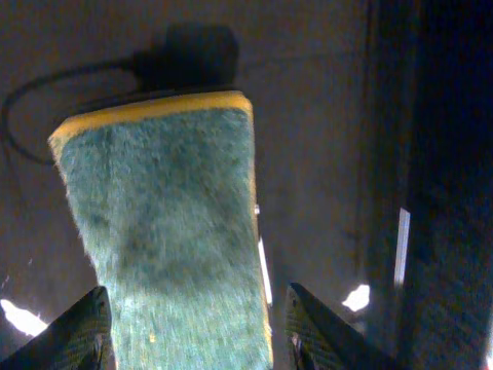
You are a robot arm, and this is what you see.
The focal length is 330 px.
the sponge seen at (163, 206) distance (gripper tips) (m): 0.03
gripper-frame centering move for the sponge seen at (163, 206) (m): 0.01 to the left, 0.03 up
